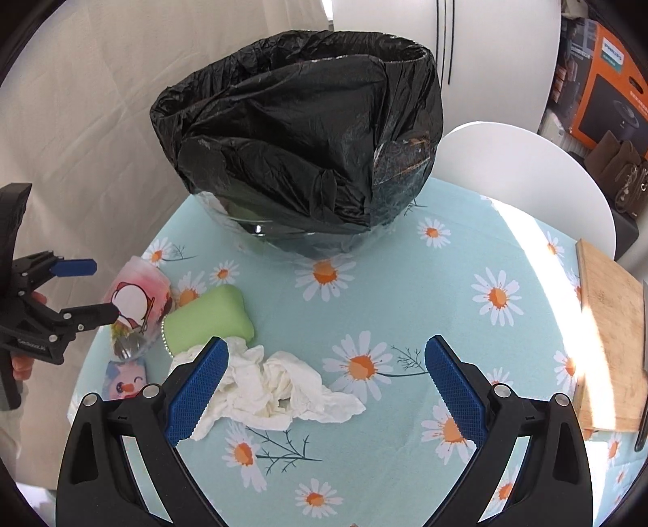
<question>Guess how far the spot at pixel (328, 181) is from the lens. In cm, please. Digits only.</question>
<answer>11.6</answer>
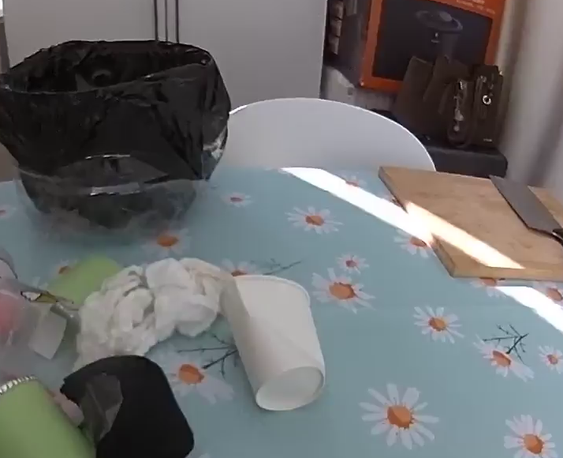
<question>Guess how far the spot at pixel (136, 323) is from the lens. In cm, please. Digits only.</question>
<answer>37.4</answer>
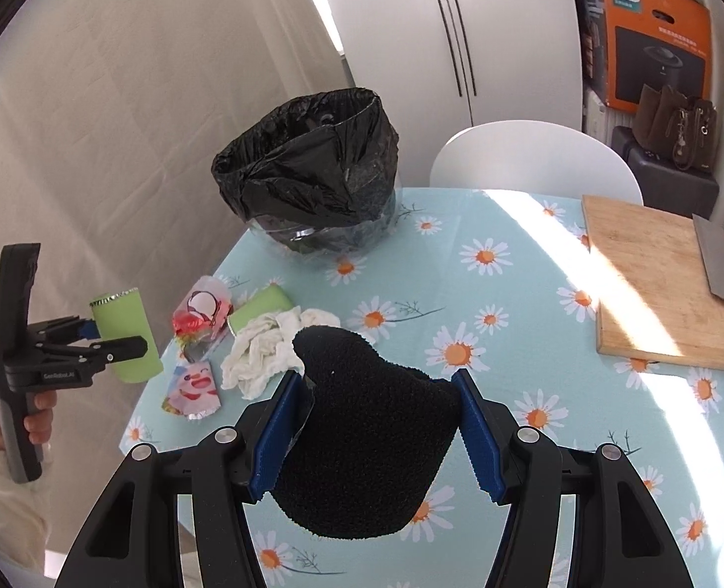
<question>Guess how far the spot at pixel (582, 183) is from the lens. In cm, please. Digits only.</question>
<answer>36.5</answer>
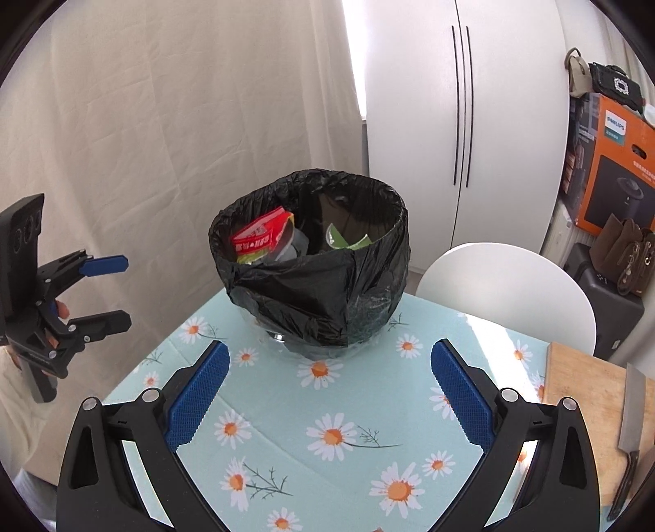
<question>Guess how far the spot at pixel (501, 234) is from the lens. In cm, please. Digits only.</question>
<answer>102.4</answer>
